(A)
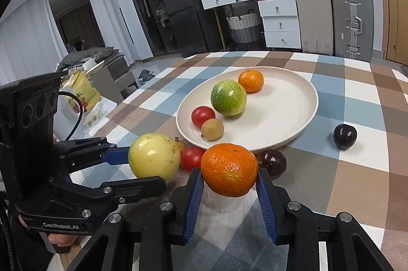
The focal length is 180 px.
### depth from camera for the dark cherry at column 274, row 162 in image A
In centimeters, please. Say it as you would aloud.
Sixteen centimetres.

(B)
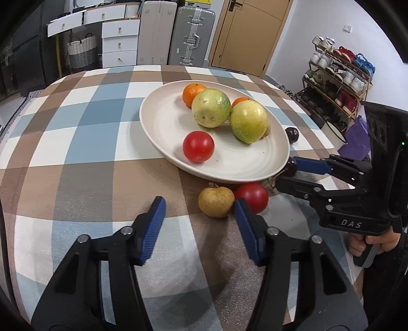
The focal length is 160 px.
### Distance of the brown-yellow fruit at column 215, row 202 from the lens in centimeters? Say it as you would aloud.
Twelve centimetres.

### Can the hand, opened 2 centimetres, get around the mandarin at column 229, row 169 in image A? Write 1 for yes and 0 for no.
0

